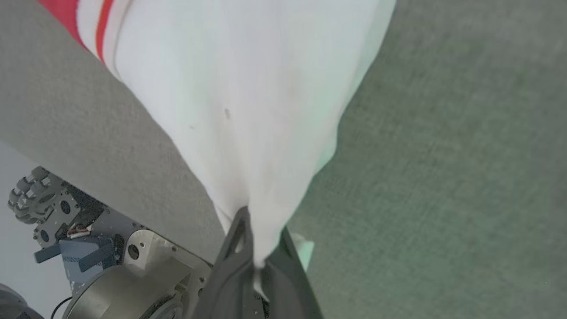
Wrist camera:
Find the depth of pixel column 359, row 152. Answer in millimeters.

107 millimeters.

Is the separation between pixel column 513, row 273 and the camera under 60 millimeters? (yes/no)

No.

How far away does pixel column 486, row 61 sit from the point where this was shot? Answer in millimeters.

89 millimeters.

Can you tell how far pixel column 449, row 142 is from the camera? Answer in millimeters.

98 millimeters.

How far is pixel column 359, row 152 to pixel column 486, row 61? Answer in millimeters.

44 millimeters.

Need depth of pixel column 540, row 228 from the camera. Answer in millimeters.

98 millimeters.

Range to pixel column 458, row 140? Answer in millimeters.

97 millimeters.

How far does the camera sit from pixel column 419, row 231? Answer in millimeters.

110 millimeters.

